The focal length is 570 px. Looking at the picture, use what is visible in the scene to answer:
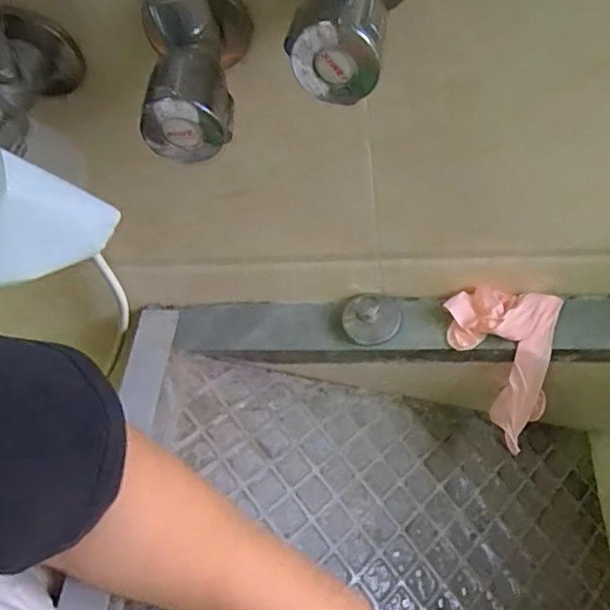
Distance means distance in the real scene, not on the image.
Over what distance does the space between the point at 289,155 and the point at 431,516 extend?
12.38 inches

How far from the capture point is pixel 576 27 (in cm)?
26.1

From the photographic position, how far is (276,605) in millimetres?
328

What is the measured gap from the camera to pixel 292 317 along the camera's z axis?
1.522ft

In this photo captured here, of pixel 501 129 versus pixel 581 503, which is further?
pixel 581 503

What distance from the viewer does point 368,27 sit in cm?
18.6

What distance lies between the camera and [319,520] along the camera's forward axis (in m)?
0.440

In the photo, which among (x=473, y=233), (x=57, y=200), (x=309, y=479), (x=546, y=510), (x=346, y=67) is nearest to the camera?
(x=346, y=67)

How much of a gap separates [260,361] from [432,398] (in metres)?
0.162

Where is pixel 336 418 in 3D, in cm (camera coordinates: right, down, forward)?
(2.8, 9.4, 48.5)

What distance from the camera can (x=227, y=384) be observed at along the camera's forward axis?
18.63 inches

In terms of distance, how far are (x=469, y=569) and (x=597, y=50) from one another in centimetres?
38.7

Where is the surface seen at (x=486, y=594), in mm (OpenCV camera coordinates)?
(143, 226, 445)

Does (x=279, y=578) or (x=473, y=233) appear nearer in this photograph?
(x=279, y=578)

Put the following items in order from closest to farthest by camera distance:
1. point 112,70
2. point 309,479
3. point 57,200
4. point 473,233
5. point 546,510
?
point 57,200 < point 112,70 < point 473,233 < point 309,479 < point 546,510

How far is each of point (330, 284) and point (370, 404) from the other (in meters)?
0.122

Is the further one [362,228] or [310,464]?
[310,464]

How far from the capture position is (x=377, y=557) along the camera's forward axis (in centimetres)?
43.8

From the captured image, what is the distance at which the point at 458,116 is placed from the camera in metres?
0.304

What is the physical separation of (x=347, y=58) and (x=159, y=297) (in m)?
0.326

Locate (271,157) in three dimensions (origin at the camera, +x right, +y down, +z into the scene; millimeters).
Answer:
(-18, -87, 336)

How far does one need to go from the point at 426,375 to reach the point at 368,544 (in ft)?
0.452

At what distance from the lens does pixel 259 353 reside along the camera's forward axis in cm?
47.1
